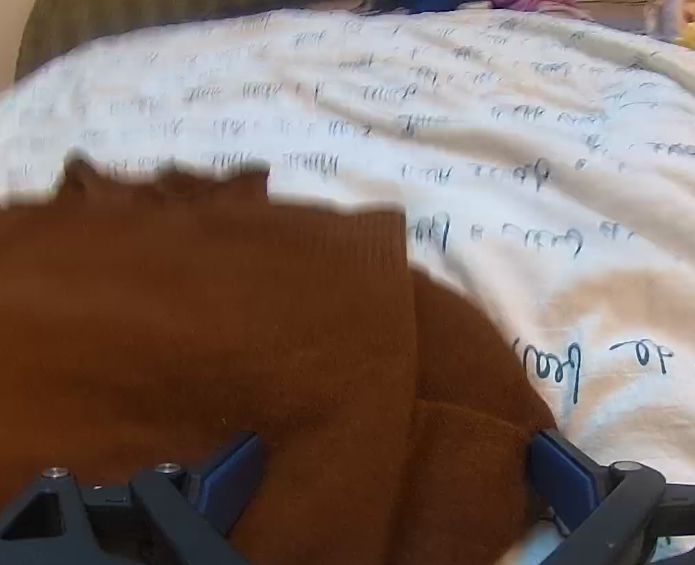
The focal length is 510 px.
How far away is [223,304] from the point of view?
0.196m

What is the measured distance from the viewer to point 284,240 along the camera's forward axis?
0.226 metres

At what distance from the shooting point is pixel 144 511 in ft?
0.250

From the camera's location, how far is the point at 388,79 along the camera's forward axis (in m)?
0.405

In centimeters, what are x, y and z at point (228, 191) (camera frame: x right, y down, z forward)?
(-6.6, -5.1, 27.4)

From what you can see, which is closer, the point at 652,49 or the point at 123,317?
the point at 123,317

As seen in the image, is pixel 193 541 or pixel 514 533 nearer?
pixel 193 541

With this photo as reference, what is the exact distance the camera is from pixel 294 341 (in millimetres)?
171

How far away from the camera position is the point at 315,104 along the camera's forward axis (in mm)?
394

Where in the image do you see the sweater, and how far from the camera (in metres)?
[146, 329], 0.195 metres

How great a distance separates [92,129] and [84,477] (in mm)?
384

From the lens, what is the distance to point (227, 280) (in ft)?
0.689

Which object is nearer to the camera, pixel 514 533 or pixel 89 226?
pixel 514 533

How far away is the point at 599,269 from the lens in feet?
0.617

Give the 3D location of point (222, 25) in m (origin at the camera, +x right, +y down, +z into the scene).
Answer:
(-0.171, -0.341, 0.600)

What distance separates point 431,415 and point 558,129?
0.232m

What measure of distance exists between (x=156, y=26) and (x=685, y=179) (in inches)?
45.47

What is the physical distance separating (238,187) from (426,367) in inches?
6.43
